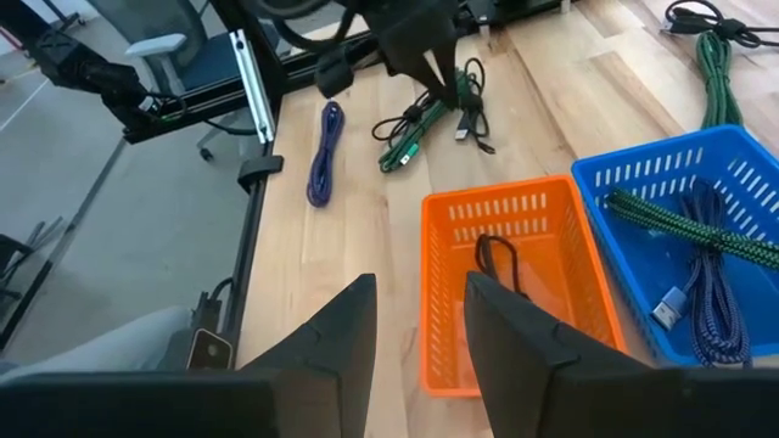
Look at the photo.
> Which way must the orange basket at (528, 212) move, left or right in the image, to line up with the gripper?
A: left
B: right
A
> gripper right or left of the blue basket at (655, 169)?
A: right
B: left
B
